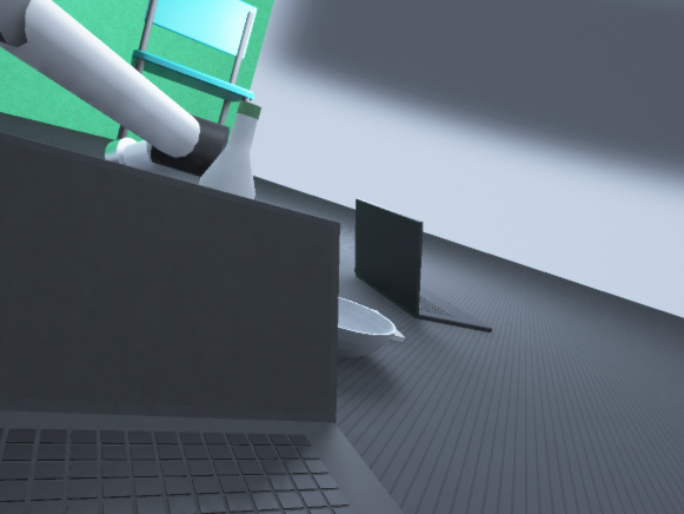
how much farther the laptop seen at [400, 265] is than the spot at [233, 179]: 0.491 metres
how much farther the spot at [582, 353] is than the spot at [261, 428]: 0.872 metres
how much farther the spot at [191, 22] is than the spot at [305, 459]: 1.707 metres
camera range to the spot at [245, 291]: 0.488 metres
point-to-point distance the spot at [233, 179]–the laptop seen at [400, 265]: 0.577 metres
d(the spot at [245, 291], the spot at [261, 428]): 0.127 metres
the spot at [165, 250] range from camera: 0.459 metres
